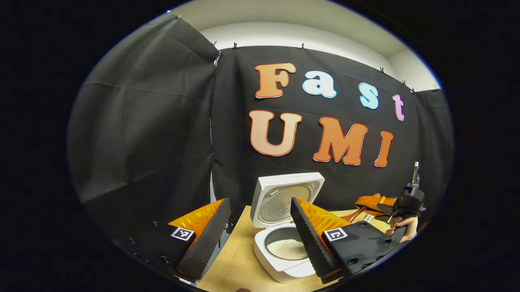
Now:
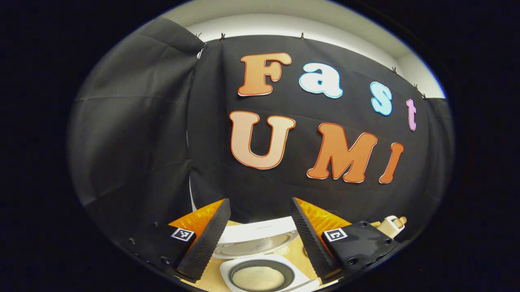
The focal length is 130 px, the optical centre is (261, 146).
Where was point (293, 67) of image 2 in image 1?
[297, 75]
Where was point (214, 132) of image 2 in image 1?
[235, 128]
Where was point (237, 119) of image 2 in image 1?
[256, 116]
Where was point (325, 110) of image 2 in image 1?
[324, 107]
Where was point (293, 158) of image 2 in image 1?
[301, 145]
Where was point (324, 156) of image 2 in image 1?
[325, 143]
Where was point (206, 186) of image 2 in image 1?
[226, 176]
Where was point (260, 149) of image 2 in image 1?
[275, 139]
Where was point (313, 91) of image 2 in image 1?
[313, 93]
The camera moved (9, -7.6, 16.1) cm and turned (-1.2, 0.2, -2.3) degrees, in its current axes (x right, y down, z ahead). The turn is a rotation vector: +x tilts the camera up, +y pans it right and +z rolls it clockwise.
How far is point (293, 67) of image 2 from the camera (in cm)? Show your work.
Match in image 1: (297, 75)
Lens distortion: too large to triangulate
Estimated depth: about 54.0 cm
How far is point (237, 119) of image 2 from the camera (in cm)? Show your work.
Match in image 1: (256, 116)
Lens distortion: small
Without the rotation = (256, 116) rotated by (1.2, -0.2, 2.3) degrees = (257, 113)
Disparity in x = 257 - 237 = 20 px
Pixels from centre = 257 - 261 = -4 px
Depth = (focal length * move right - pixels from centre * move ahead) / disparity = (130 * 9 - (-4) * 16.1) / 20 = (1170 - (-64.4)) / 20 = 1234.4 / 20 = 61.7 cm
